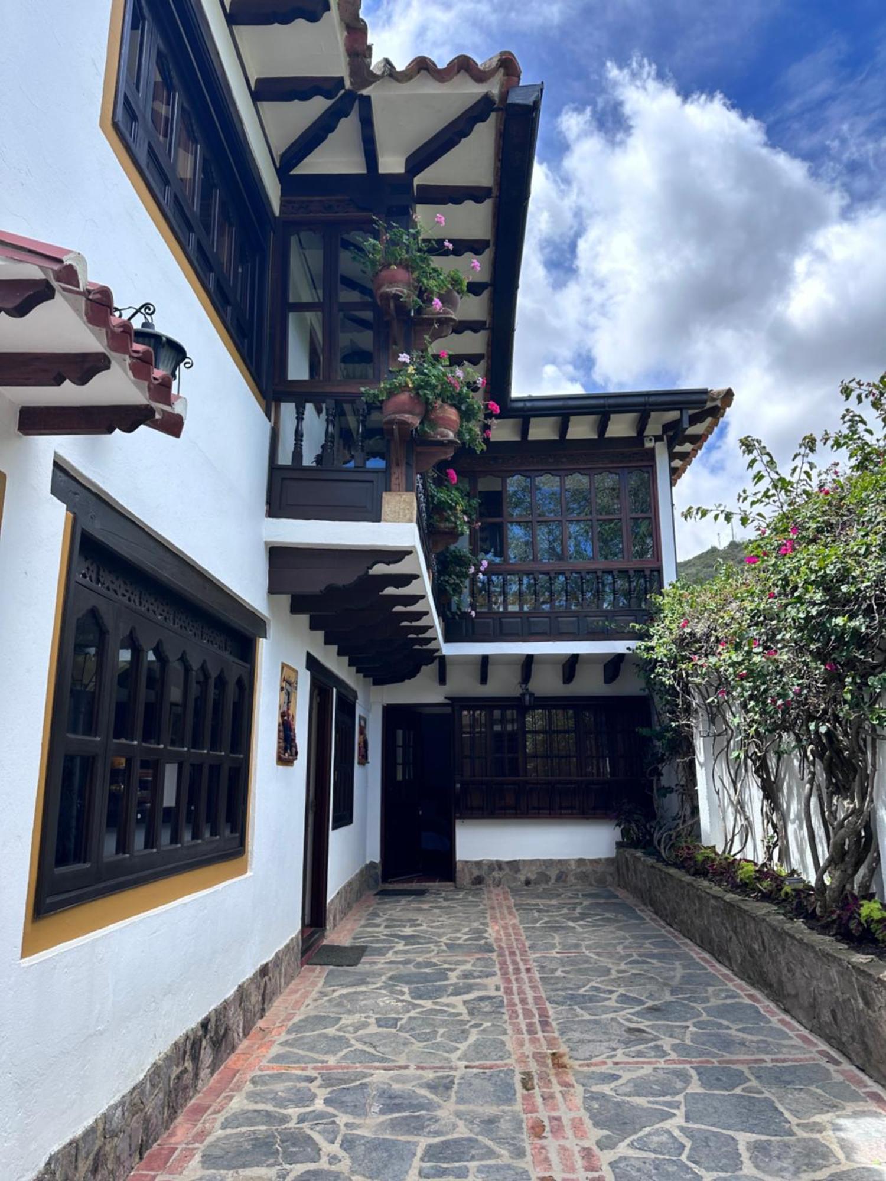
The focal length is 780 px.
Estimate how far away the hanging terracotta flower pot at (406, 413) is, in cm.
518.0
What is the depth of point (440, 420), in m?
5.48
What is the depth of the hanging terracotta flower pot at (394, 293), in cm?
534.0
